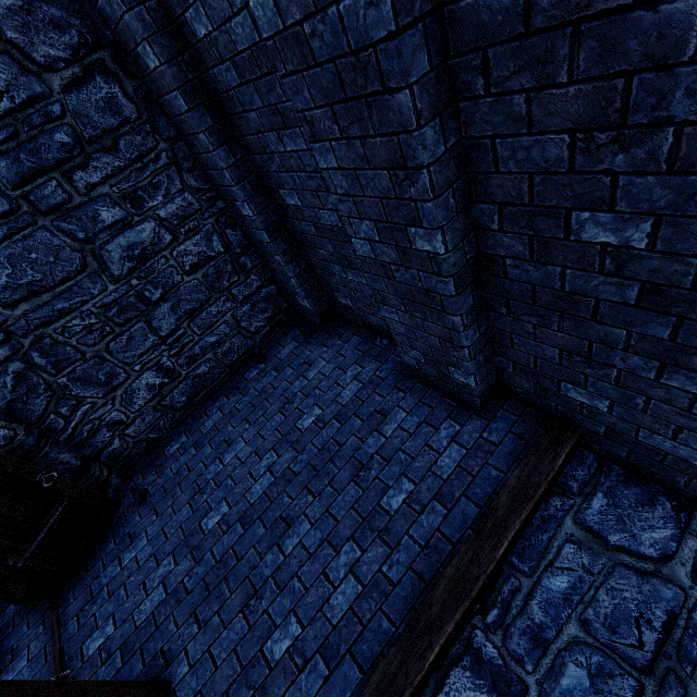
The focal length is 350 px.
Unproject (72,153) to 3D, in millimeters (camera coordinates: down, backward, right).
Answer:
(-1924, -3430, -2717)

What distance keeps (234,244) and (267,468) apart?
2973 millimetres

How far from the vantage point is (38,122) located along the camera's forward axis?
3.21 metres

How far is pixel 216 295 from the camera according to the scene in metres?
4.84

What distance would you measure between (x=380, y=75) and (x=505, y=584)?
3.59 m

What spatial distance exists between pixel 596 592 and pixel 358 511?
1918 mm

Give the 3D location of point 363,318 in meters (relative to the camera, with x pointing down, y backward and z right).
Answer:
(-0.41, -4.77, 0.20)

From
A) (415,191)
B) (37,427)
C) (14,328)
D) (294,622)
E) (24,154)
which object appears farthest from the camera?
(37,427)

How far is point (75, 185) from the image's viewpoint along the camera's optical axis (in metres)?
3.53

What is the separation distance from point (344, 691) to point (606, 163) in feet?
11.9

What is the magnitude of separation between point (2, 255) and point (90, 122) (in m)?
1.55

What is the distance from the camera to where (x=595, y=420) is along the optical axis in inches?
112

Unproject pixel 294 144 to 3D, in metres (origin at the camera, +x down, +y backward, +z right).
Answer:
(-1.78, -3.03, -0.47)

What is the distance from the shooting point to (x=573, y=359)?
252cm

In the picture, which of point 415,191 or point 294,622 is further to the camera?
point 294,622

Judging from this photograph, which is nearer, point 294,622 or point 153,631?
point 294,622

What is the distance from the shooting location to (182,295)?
4.56 metres

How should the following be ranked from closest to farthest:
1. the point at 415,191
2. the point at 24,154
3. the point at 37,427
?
the point at 415,191
the point at 24,154
the point at 37,427

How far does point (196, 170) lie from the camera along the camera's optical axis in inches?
164

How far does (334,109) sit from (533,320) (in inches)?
75.2

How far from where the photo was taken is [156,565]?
380 cm

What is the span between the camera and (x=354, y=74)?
5.72 ft

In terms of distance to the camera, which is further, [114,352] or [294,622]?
[114,352]
